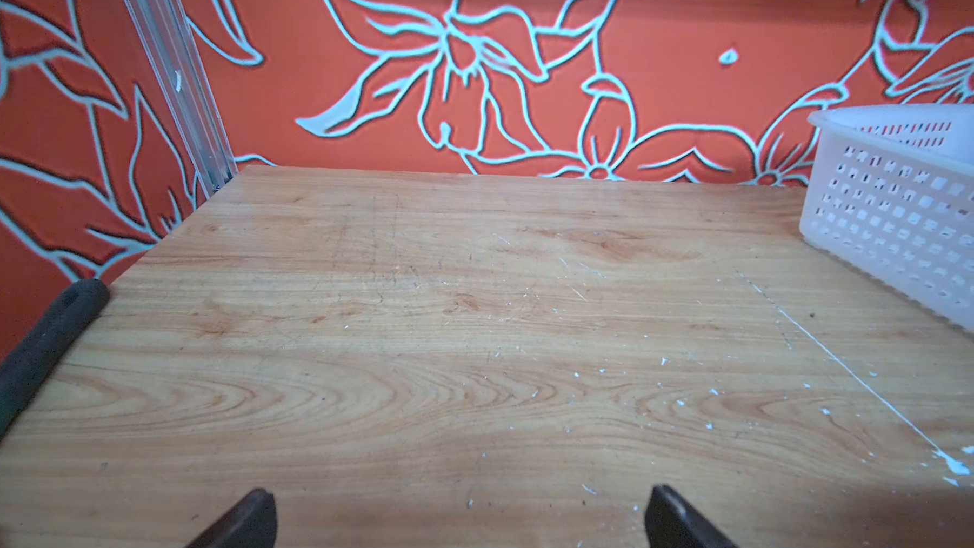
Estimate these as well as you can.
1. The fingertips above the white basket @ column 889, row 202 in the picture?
no
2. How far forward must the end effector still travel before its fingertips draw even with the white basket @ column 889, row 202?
approximately 9.2 inches
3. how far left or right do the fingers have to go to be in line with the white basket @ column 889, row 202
13.7 inches to the right
